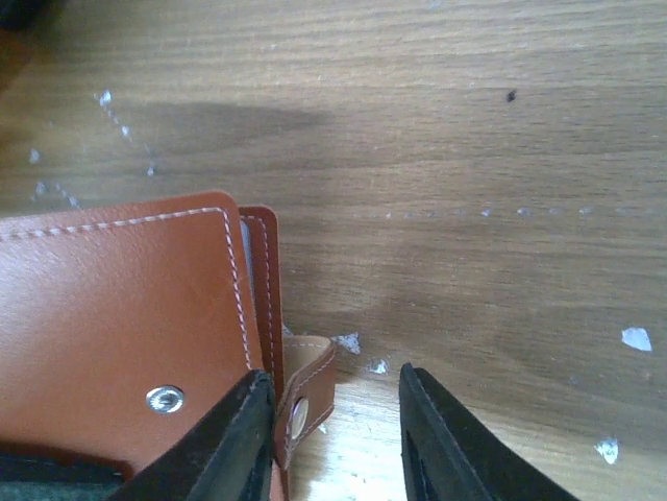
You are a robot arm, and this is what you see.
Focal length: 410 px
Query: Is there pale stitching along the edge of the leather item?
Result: Yes, pale stitching runs along its edge.
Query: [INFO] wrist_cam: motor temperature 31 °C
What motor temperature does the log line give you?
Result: 31 °C
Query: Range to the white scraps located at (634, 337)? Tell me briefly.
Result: It's roughly 10.9 centimeters from the lens.
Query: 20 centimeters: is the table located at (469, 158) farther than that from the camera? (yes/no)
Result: No
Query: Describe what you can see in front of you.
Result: A brown leather item with pale stitching, which looks like a wallet, lies on a wooden surface at the left, with a small flap and a metal snap. Two dark gripper fingers reach in from the bottom, and small white marks or flecks are scattered over the wood.
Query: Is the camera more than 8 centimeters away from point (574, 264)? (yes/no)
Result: Yes
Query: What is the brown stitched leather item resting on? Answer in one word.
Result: Table
